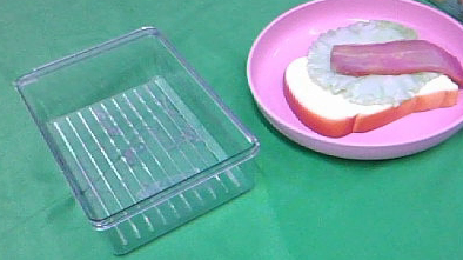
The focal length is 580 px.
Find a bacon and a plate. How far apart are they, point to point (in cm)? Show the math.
Bacon: pixel (402, 55), depth ≈ 51.7 cm
Plate: pixel (284, 40), depth ≈ 56.3 cm
Offset across the image ≈ 10.6 cm
Depth offset = 56.3 - 51.7 = 4.6 cm
Straight-line distance = √(offset across the image² + depth offset²) = √(10.6² + 4.6²) = 11.6 cm
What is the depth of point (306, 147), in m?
0.494
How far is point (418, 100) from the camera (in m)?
0.499
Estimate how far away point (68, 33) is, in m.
0.619
